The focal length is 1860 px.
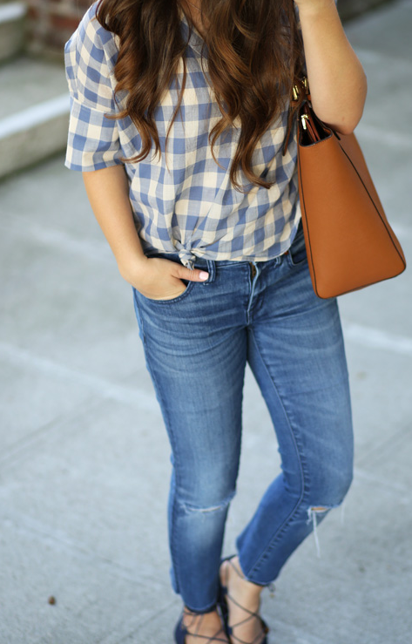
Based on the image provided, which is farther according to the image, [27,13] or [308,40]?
[27,13]

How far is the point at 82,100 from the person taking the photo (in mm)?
3702

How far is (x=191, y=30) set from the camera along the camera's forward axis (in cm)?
366

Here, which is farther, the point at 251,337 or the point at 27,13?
the point at 27,13

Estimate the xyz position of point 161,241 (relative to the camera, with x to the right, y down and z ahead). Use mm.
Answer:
(-94, -169, 3921)

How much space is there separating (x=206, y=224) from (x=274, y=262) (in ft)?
0.74

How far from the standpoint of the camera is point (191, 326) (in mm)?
3915

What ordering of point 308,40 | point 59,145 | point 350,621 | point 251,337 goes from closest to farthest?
point 308,40
point 251,337
point 350,621
point 59,145

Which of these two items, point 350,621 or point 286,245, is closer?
point 286,245

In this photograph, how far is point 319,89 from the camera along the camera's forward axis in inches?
142

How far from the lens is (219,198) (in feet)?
12.3

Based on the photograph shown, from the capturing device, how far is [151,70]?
353 cm

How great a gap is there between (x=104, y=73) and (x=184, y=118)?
178 millimetres

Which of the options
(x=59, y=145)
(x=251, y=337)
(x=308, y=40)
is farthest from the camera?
(x=59, y=145)

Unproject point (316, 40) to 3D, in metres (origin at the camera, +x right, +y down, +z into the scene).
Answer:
(0.21, -0.53, 3.49)

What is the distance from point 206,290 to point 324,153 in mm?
401

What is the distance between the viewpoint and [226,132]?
368 centimetres

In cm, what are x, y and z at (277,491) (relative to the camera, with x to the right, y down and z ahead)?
(17, 40, 440)

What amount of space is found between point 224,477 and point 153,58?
109cm

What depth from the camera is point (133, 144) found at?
3782 millimetres

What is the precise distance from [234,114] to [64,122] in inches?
282

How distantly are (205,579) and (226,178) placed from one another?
1.19m

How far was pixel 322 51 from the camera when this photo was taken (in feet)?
11.5
